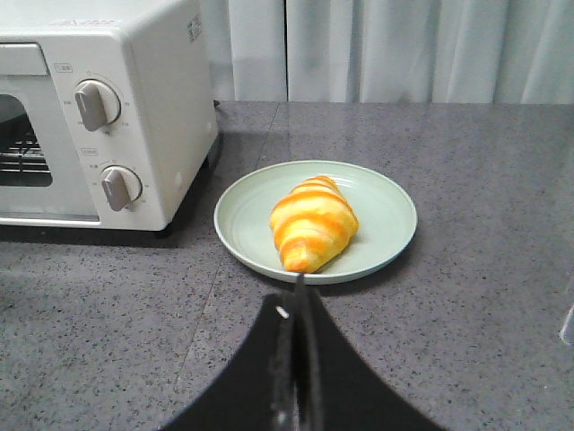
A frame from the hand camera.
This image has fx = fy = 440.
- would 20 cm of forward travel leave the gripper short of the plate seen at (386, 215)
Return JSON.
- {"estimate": true}
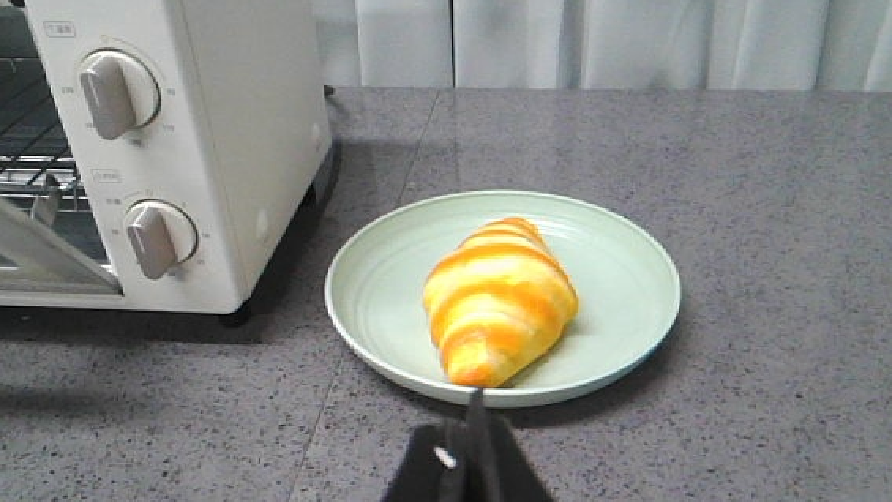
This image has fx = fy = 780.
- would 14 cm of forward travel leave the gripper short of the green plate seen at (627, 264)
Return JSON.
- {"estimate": true}
